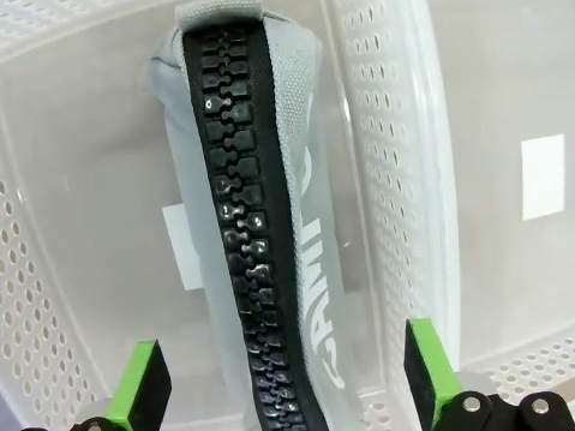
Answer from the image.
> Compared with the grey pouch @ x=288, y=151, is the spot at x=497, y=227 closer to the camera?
no
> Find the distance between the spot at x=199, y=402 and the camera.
~0.263 metres
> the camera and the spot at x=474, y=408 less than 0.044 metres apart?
no
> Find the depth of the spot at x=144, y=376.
~0.117 metres
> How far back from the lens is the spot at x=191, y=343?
~0.248 metres
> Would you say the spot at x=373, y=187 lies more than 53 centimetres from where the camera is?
no
